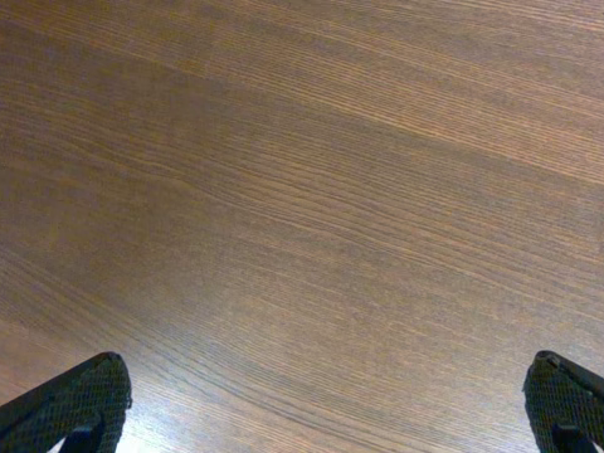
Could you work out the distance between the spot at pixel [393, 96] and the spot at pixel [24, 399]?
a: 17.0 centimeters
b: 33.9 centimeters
b: 33.9 centimeters

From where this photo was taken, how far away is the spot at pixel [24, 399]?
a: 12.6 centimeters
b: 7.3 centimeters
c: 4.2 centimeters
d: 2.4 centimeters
b: 7.3 centimeters

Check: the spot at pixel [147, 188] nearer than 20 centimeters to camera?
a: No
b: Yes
a: No

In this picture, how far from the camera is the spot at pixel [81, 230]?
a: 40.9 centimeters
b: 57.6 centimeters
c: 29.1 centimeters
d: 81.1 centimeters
a: 40.9 centimeters

